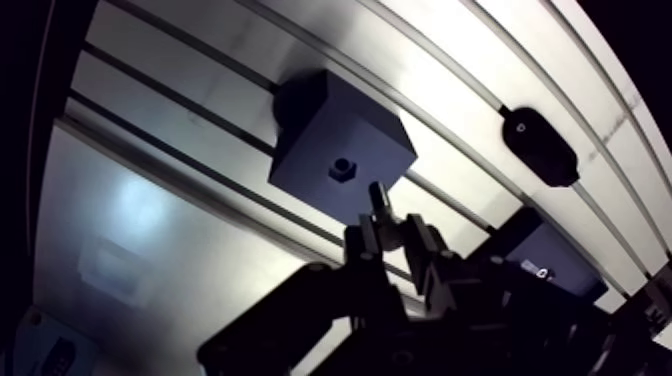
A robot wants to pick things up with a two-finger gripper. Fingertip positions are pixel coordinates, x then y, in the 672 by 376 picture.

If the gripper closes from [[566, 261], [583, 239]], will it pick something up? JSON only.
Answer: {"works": true}

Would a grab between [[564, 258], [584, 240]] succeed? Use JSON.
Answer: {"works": true}

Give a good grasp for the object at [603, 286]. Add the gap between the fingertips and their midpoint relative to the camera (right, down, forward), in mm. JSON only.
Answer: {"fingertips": [[556, 255], [579, 229]], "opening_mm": 44, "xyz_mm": [290, 60, 381]}

